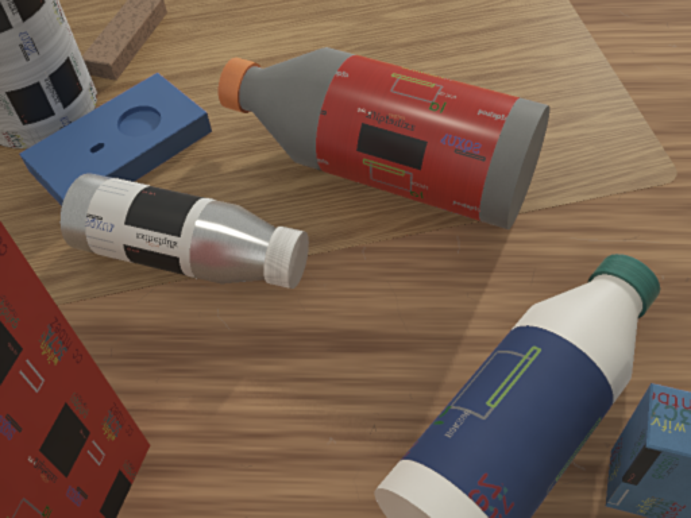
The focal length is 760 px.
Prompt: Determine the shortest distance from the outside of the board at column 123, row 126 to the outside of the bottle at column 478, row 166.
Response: approximately 1.5 centimeters

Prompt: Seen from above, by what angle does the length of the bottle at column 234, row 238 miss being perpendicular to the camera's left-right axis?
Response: approximately 68°

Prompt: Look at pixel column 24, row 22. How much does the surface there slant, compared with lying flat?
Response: approximately 90°

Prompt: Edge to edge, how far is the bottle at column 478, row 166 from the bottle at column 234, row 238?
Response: approximately 4.4 centimeters

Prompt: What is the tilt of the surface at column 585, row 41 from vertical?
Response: approximately 90°

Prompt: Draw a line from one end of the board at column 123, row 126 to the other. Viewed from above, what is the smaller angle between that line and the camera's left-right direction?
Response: approximately 43°

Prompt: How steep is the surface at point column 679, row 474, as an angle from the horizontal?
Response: approximately 90°

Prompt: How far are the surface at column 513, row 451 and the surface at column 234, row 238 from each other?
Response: approximately 17.0 centimeters

